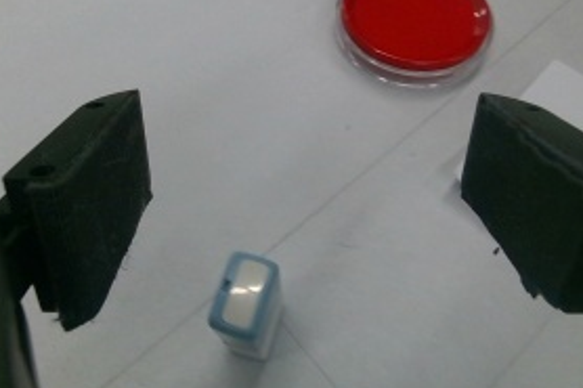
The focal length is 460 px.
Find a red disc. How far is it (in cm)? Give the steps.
Position in the image: (416, 22)
Edges: (342, 15), (489, 15)
Size in the image = 489 - 342 = 147 px
Physical size ≈ 7.5 cm
Depth = focal length · physical size / size in the image = 460 · 7.5 / 147 = 23.5 cm
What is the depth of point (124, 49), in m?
0.242
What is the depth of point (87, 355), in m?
0.172
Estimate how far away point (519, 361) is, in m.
0.168
